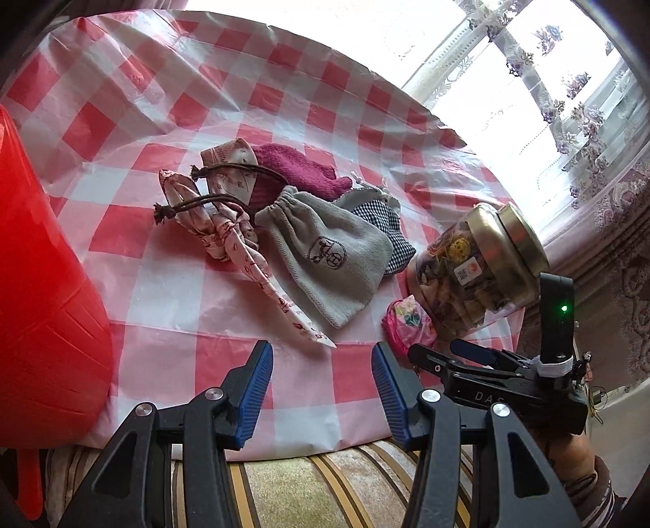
Let me know the depth of the spot at pixel (228, 228).
=> 0.185 m.
Where along the depth axis is the spot at (216, 88), counting from the camera?
=> 0.288 m.
The grey drawstring pouch at pixel (325, 256) is how far from the camera?
=> 0.219 m.
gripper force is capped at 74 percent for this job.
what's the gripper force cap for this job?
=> 74 percent
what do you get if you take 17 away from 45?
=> taking 17 away from 45 leaves 28.
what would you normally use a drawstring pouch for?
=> it's used for keeping small items together and carrying them around.
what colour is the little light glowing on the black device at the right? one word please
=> green
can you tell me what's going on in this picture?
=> black gripper jaws reach towards a table by a window, where small cloth pouches and a filled jar lie on a checked cover, with another black gripper at the right.
